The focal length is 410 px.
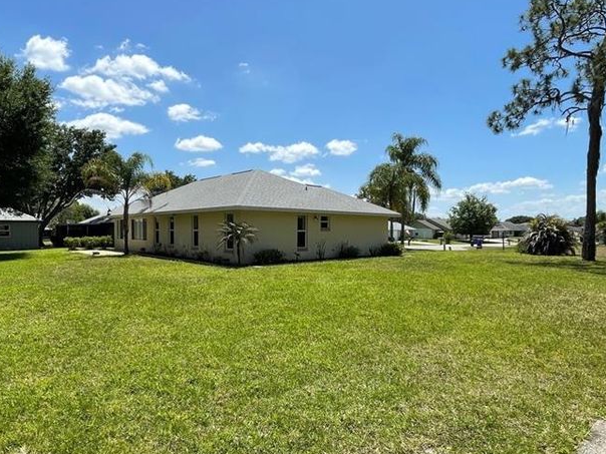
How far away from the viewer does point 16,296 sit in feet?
30.4

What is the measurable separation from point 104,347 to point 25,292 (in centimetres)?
587

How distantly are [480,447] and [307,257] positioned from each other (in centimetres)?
1633

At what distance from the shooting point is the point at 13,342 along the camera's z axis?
577 centimetres

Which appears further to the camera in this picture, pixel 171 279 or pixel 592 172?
pixel 592 172

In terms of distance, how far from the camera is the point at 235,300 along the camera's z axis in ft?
30.3

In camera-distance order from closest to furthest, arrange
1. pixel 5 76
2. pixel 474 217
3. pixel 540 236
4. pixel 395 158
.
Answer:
pixel 5 76 → pixel 540 236 → pixel 395 158 → pixel 474 217

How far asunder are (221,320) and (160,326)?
1.11m

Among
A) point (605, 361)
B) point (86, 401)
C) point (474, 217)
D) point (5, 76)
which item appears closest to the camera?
point (86, 401)

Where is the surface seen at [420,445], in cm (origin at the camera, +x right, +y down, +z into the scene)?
(97, 185, 354)

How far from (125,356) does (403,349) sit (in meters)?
3.96

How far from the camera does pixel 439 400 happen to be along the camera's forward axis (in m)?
4.48

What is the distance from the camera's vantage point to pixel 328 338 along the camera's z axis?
21.5 feet

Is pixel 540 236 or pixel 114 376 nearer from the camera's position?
pixel 114 376

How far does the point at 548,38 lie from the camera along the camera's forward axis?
23038mm

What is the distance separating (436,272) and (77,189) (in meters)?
35.3

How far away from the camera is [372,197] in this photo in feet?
120

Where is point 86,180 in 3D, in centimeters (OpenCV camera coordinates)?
(-1198, -250, 2178)

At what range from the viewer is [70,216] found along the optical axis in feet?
221

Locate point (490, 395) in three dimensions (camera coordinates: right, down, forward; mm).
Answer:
(2009, 1854, 4685)

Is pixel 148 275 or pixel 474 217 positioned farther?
pixel 474 217

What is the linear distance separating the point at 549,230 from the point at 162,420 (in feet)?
93.4

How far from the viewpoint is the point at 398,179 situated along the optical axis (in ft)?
112
